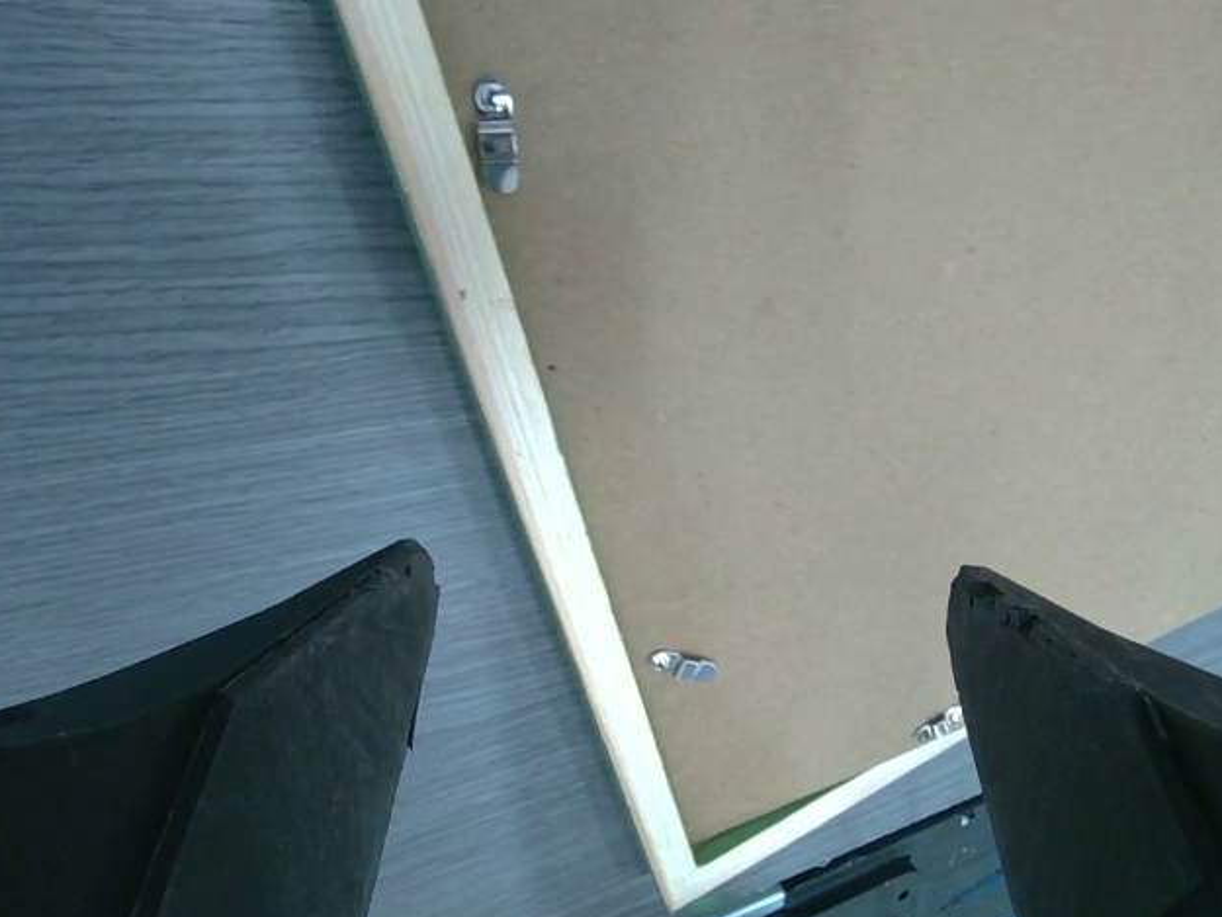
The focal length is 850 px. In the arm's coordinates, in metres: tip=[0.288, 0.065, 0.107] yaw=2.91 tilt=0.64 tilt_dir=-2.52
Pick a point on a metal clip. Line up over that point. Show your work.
Metal clip: pixel (497, 131)
Spot straight below the gripper: (555, 423)
Offset right in the picture ≈ -0.008 m
Offset up in the picture ≈ 0.071 m
Picture right, in the arm's axes = (cos(yaw), sin(yaw)) = (cos(2.91), sin(2.91)) = (-0.973, 0.230)
Picture up, in the arm's axes = (-sin(yaw), cos(yaw)) = (-0.230, -0.973)
Move = offset right × picture right + offset up × picture up = -0.008 × (-0.973, 0.230) + 0.071 × (-0.230, -0.973) = (-0.009, -0.071) m
New position = tip + move = (0.288, 0.065) + (-0.009, -0.071) = (0.279, -0.006) m
Length of the move = √((-0.009)² + (-0.071)²) = 0.072 m
Lined up already (within 0.02 m)? 0.072 ≥ 0.02, so no
